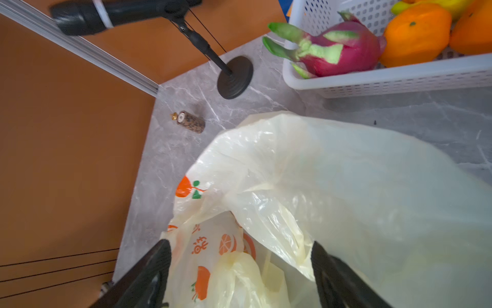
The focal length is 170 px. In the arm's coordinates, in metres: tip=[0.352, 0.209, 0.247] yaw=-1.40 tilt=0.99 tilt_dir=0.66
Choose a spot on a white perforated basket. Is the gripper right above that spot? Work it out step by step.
White perforated basket: at (399, 77)
Spot straight below the gripper: (324, 228)
Error right in the image ≈ 0.117 m
Error up in the image ≈ 0.141 m
Image right, in the arm's axes = (cos(yaw), sin(yaw)) = (cos(-1.40), sin(-1.40)) = (0.170, -0.985)
Image up, in the arm's axes = (-sin(yaw), cos(yaw)) = (0.985, 0.170)
Move = error right × image right + error up × image up = 0.117 × (0.170, -0.985) + 0.141 × (0.985, 0.170) = (0.159, -0.091) m
Goal = tip + move = (0.352, 0.209) + (0.159, -0.091) = (0.511, 0.118) m
Distance to move = √(0.159² + (-0.091)²) = 0.183 m
Lined up (within 0.02 m)? 0.183 ≥ 0.02, so no
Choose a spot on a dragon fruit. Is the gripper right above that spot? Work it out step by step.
Dragon fruit: at (343, 53)
Spot straight below the gripper: (324, 228)
Error right in the image ≈ 0.075 m
Error up in the image ≈ 0.196 m
Image right, in the arm's axes = (cos(yaw), sin(yaw)) = (cos(-1.40), sin(-1.40)) = (0.170, -0.985)
Image up, in the arm's axes = (-sin(yaw), cos(yaw)) = (0.985, 0.170)
Move = error right × image right + error up × image up = 0.075 × (0.170, -0.985) + 0.196 × (0.985, 0.170) = (0.206, -0.041) m
Goal = tip + move = (0.352, 0.209) + (0.206, -0.041) = (0.558, 0.168) m
Distance to move = √(0.206² + (-0.041)²) = 0.210 m
Lined up (within 0.02 m)? 0.210 ≥ 0.02, so no
